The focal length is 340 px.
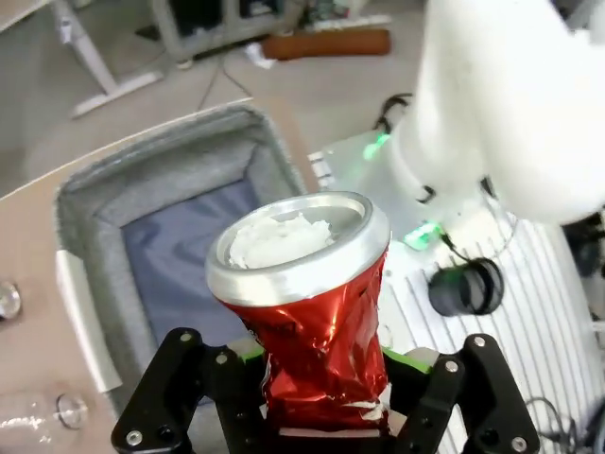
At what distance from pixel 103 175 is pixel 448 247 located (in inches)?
19.58

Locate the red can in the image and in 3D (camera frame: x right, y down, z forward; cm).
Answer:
(317, 331), at (0.3, 2.3, 7.8)

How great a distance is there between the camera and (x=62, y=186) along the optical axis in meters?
0.261

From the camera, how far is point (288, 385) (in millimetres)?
89

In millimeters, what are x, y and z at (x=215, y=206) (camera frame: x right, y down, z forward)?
(-96, -28, 367)

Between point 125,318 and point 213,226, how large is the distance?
5.41 inches

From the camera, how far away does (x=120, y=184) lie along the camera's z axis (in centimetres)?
32.1

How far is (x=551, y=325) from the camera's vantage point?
0.519 metres

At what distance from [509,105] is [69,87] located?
185.9 centimetres

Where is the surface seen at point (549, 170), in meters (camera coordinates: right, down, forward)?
(0.163, -0.040, 0.183)

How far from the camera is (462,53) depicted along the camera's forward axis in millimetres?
211

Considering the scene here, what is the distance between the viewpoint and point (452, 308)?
1.567ft

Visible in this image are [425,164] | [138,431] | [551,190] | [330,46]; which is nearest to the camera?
[138,431]

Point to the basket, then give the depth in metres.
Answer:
[162, 181], 0.340 metres

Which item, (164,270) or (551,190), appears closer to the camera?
(551,190)

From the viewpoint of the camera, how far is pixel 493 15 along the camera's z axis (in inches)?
7.08

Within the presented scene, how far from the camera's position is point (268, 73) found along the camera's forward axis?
1.423 metres

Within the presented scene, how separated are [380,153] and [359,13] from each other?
4.818 feet

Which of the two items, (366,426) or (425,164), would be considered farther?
(425,164)
